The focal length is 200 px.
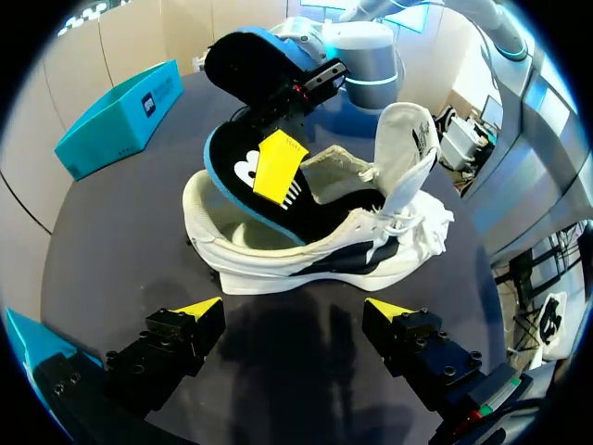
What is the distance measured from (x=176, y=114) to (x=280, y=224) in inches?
19.76

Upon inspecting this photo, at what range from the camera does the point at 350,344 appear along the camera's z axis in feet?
0.557

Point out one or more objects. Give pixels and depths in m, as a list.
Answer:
- shoe (371, 251): 0.145 m

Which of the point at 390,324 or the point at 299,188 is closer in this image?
the point at 390,324

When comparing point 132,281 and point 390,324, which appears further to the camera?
point 132,281

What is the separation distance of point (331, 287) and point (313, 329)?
0.049 metres

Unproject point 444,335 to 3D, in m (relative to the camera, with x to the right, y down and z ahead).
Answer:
(0.061, 0.044, 0.053)

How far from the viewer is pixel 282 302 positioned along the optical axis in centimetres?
19.0

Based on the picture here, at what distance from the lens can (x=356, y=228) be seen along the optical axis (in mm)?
113

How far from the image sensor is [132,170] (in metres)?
0.281

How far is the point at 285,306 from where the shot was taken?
7.42 inches

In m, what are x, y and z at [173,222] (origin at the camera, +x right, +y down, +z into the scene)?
(-0.164, -0.007, 0.230)

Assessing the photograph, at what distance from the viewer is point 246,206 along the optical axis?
10.4 centimetres

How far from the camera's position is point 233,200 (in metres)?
0.101

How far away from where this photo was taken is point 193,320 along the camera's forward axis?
6.7 centimetres

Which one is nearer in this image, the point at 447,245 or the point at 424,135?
the point at 424,135

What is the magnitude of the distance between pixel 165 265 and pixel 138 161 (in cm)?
26.3

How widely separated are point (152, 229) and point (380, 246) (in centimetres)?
27.8
